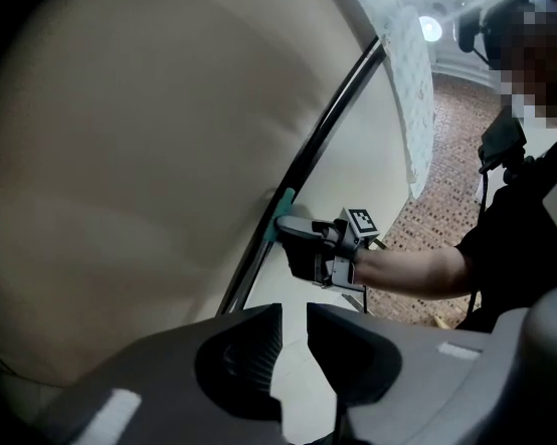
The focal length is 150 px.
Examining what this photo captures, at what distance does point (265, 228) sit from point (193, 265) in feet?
0.483

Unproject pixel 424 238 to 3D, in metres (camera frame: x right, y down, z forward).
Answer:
(1.997, 0.205, 1.529)

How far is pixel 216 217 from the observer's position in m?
0.231

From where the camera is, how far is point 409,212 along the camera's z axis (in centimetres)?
173.4

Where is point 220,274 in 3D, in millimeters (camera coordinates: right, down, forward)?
(-115, 102, 282)

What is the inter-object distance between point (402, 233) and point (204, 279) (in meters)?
2.416

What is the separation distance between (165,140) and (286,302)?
0.550 metres

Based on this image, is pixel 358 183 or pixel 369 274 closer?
pixel 369 274

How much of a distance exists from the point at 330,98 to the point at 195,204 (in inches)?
11.48

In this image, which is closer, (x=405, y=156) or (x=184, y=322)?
(x=184, y=322)

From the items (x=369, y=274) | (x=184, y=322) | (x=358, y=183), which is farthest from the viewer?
(x=358, y=183)

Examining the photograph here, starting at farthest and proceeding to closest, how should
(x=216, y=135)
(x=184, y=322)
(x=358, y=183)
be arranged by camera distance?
1. (x=358, y=183)
2. (x=184, y=322)
3. (x=216, y=135)

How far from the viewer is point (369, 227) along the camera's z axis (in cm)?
24.9

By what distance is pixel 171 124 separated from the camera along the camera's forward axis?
14.4cm

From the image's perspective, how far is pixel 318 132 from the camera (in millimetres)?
240

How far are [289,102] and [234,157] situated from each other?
120 mm

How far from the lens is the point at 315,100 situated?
217 mm

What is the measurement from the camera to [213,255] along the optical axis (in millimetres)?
256

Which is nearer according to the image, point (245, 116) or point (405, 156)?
point (245, 116)

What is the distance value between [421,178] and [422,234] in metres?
1.565

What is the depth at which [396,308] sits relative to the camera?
154.2 cm

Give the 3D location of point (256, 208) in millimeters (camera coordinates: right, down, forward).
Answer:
(-37, -24, 261)

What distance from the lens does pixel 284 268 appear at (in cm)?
38.5
